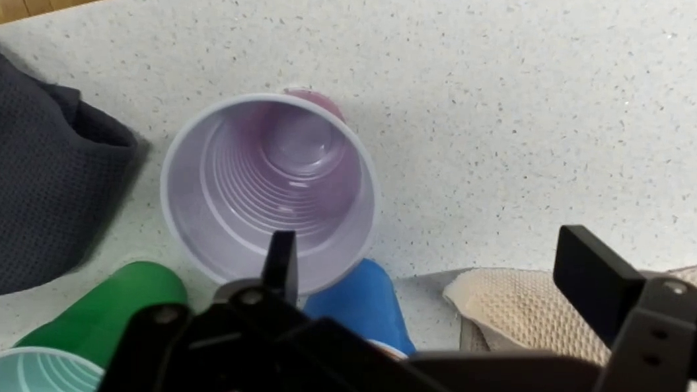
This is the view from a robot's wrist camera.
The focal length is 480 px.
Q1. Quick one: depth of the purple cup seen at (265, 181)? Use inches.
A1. 11.6 inches.

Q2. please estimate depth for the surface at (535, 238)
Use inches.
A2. 13.0 inches.

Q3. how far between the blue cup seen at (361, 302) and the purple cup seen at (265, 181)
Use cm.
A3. 9.3 centimeters.

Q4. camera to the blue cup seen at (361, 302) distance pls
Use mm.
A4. 271 millimeters.

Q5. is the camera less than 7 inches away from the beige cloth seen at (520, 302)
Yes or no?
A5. No.

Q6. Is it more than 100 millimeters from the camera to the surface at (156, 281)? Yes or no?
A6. Yes.

